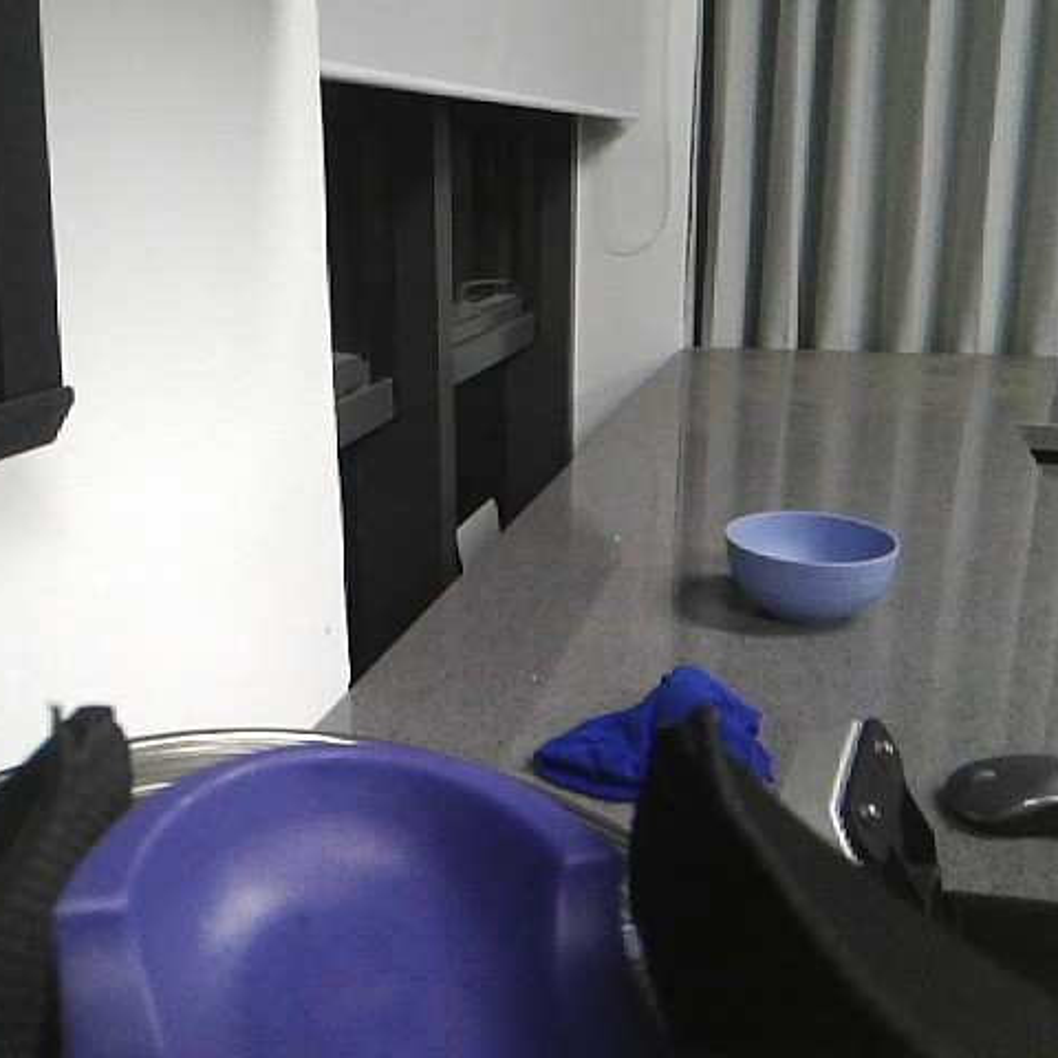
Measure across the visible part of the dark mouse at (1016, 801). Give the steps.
Real span ~ 5.2 cm
Edge pixels: (1016, 754), (1016, 838)
Span in the image = 838 - 754 = 84 px
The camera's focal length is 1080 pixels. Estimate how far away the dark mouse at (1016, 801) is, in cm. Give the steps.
Distance = focal length * real span / span in the image = 1080 * 5.2 / 84 = 66.9 cm
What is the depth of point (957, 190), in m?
2.399
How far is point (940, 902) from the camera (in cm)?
38.8
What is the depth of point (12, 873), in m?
0.079
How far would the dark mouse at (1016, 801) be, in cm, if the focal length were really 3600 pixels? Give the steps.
Distance = focal length * real span / span in the image = 3600 * 5.2 / 84 = 222.9 cm
